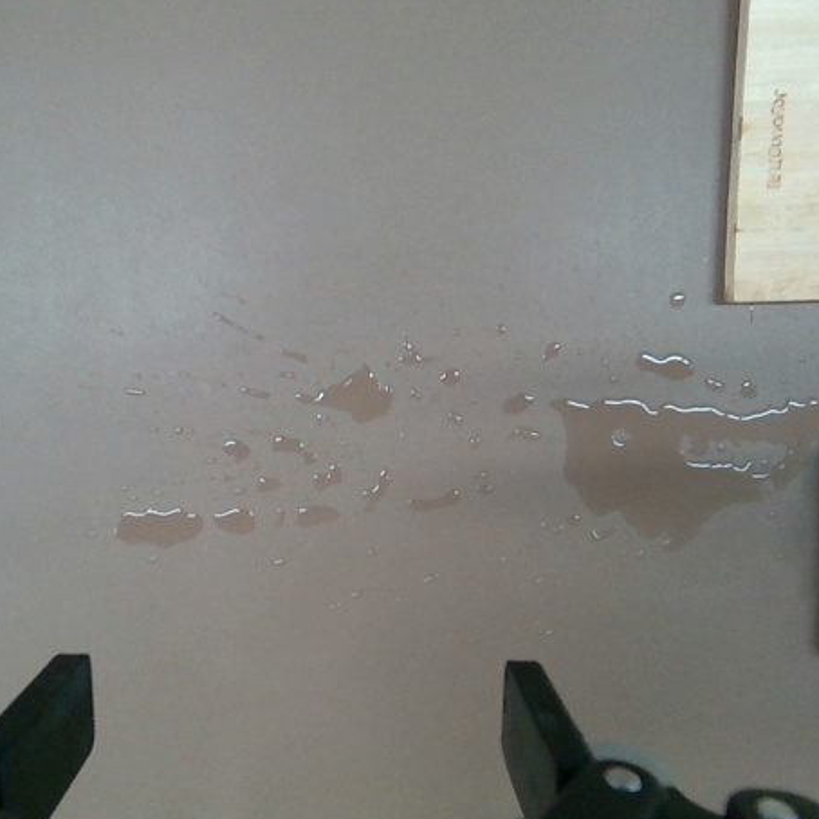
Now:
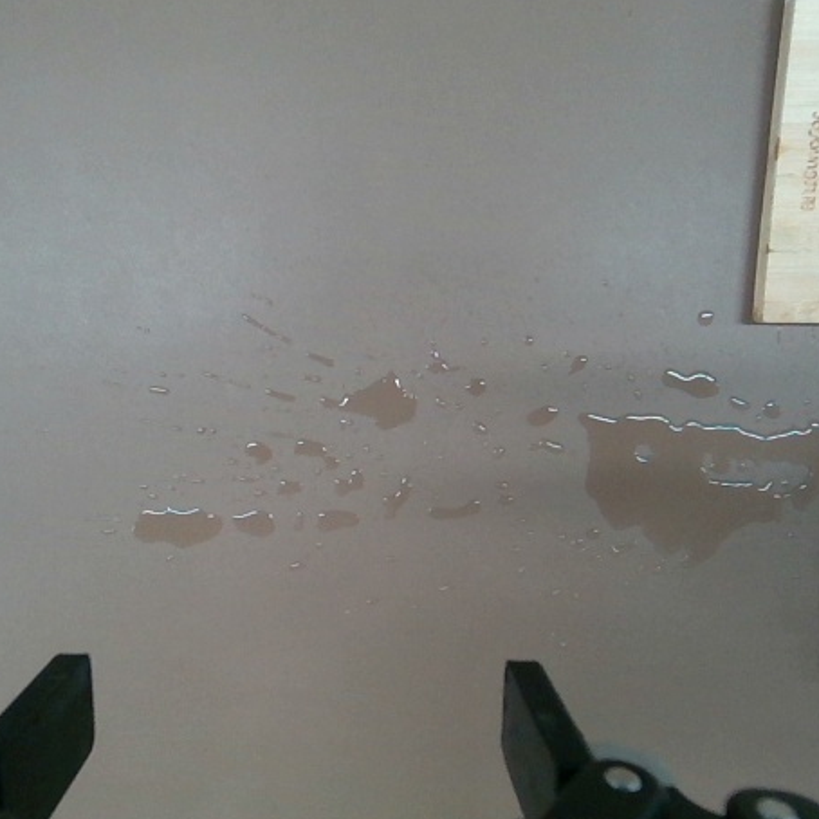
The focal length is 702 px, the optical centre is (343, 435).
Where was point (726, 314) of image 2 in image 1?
[697, 296]
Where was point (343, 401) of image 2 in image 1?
[318, 396]
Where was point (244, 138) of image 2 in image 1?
[209, 138]
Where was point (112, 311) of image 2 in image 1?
[86, 315]
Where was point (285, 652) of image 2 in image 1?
[272, 648]
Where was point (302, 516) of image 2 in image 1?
[282, 513]
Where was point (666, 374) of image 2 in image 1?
[640, 357]
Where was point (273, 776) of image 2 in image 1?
[264, 773]
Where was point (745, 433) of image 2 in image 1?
[722, 414]
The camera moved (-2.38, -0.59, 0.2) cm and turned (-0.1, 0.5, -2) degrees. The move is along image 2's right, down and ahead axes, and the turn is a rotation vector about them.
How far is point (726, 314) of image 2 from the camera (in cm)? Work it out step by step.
In image 1: (697, 296)
Lens distortion: small
Corrected for the turn = (697, 296) rotated by (0.1, -0.5, 2) degrees = (694, 308)
Disparity in x = 694 − 726 = -32 px
Pixels from centre = 694 − 343 = 351 px
Depth = (focal length × move right − pixels from centre × move ahead) ÷ disparity = (702 × (-2.38) − 351 × 0.2) ÷ (-32) = (-1670.76 − 70.2) ÷ (-32) = -1740.96 ÷ (-32) = 54.4 cm
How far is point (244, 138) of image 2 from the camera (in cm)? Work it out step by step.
In image 1: (209, 138)
Lens distortion: small
Corrected for the turn = (209, 138) rotated by (0.1, -0.5, 2) degrees = (213, 131)
Disparity in x = 213 − 244 = -31 px
Pixels from centre = 213 − 343 = -130 px
Depth = (focal length × move right − pixels from centre × move ahead) ÷ disparity = (702 × (-2.38) − (-130) × 0.2) ÷ (-31) = (-1670.76 − (-26)) ÷ (-31) = -1644.76 ÷ (-31) = 53.1 cm
